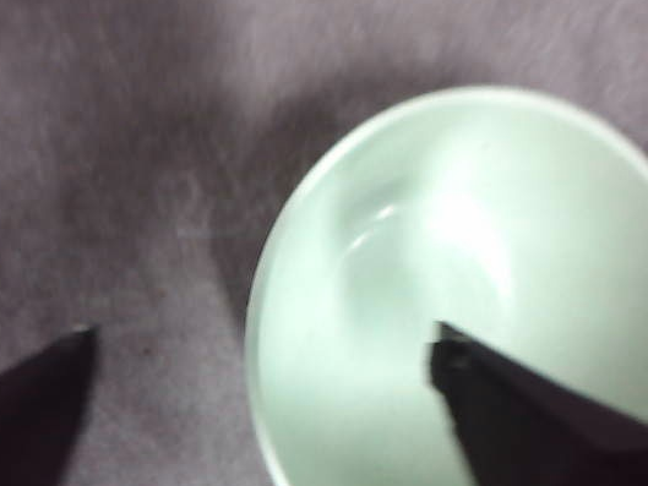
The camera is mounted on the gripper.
<question>How much lateral travel brings the tool tip in line with the green bowl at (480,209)?
A: 2.9 in right
B: 2.9 in left</question>
<answer>A</answer>
<question>How far ahead of the fingertips is the green bowl, measured along the gripper's pointing direction?
A: 2.7 in
B: 4.8 in</question>
<answer>A</answer>
<question>For pointing straight at the green bowl, is the needed shift up or down in the camera frame?
A: up
B: down</question>
<answer>A</answer>
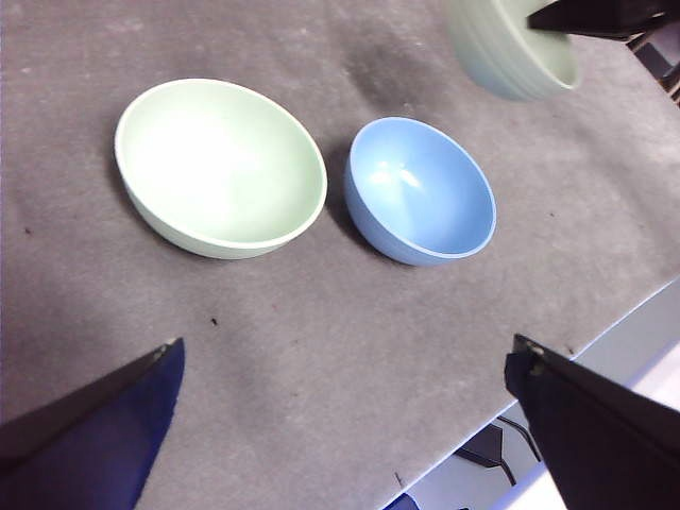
<question>How much lateral travel brings the tool tip in line with the pale green round at (223,170)?
A: 3.8 in left
B: 3.8 in right</question>
<answer>A</answer>
<question>How far ahead of the fingertips is the blue bowl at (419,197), measured along the gripper's pointing direction?
A: 26.6 in
B: 12.7 in
C: 6.0 in</question>
<answer>B</answer>
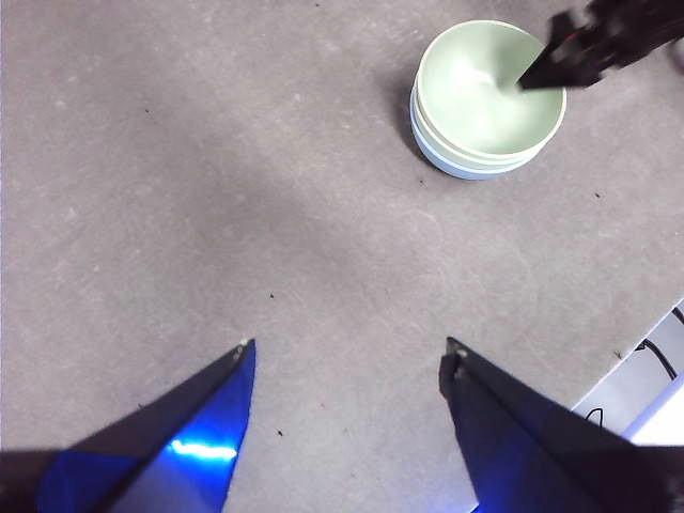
<question>How much lateral travel brings the tool tip in line with the top green bowl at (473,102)?
A: 5.1 in left
B: 5.1 in right</question>
<answer>B</answer>
<question>How far ahead of the fingertips is the top green bowl, measured along the gripper's pointing direction?
A: 7.5 in
B: 77.5 in
C: 35.6 in
D: 16.4 in</question>
<answer>D</answer>
